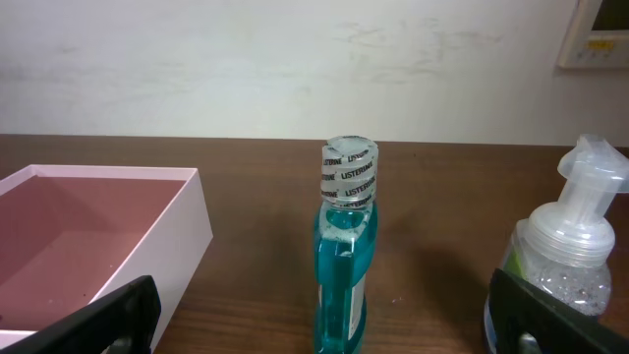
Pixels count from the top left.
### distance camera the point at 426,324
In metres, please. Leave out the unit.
0.273

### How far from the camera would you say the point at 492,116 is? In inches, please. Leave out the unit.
22.5

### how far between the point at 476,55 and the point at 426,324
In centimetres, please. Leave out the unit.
44.7

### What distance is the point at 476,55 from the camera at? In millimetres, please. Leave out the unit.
523

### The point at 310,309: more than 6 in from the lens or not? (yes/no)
Yes

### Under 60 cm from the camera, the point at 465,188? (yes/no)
Yes

